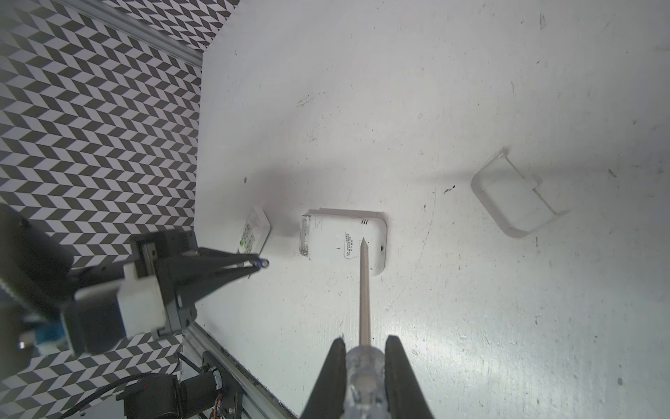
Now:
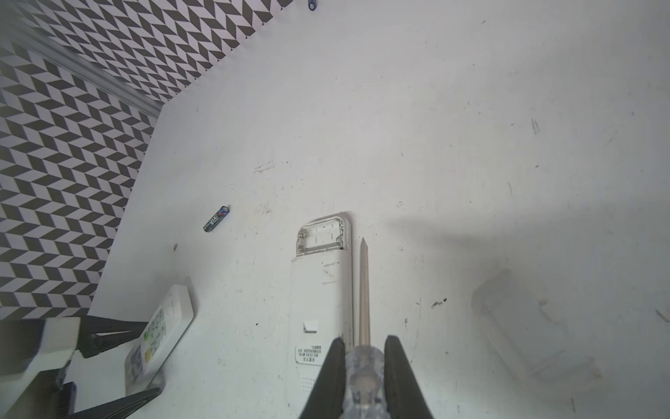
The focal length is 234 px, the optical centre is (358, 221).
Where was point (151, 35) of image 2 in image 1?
out of view
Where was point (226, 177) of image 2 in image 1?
[274, 115]
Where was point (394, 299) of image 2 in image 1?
[416, 192]
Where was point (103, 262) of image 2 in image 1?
[193, 200]
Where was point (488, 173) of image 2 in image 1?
[496, 75]
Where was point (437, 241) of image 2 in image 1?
[450, 142]
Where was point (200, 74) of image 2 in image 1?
[230, 13]
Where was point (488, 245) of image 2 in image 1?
[489, 139]
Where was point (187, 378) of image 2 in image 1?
[275, 266]
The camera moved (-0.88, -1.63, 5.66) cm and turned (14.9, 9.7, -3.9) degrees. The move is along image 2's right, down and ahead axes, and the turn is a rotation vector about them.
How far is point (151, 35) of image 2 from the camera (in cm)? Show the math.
Same point in image 1: out of view, so can't triangulate
Depth ~ 46.4 cm
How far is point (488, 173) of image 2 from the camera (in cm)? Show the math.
Same point in image 1: (496, 75)
Lens distortion: small, but non-square pixels can throw off triangulation
Depth ~ 14.8 cm
